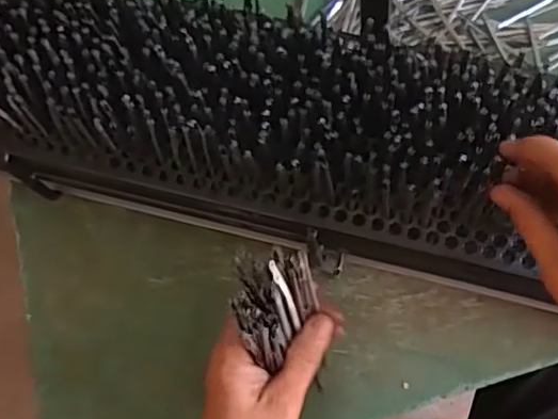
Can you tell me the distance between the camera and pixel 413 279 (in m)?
0.437

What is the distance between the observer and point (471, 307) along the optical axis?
0.424m

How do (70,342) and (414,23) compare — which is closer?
(70,342)

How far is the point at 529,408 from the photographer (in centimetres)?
47.9

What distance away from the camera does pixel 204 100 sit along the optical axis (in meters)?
0.368

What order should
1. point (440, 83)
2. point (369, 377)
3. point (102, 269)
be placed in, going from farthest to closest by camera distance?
point (102, 269) > point (369, 377) > point (440, 83)

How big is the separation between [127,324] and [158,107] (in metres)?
0.174

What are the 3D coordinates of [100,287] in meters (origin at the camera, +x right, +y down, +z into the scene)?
(-0.130, 0.058, 0.463)

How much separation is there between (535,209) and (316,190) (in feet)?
0.440

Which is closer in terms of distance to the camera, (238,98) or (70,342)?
(238,98)

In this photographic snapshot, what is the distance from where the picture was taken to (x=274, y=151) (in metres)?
0.358

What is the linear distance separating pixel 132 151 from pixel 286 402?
186mm

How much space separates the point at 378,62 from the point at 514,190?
118 millimetres

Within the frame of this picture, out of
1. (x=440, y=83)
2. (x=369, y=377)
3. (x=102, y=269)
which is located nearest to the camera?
(x=440, y=83)

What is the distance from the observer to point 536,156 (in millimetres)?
266

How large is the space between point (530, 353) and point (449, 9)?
290 millimetres

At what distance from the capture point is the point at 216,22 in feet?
1.257

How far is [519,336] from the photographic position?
0.411 m

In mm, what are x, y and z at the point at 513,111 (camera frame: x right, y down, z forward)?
(138, -58, 337)

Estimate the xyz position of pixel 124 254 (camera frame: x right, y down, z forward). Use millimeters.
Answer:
(-116, 34, 474)

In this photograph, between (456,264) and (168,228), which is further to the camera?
(168,228)

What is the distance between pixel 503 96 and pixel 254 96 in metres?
0.148

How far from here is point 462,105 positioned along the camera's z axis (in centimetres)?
34.2
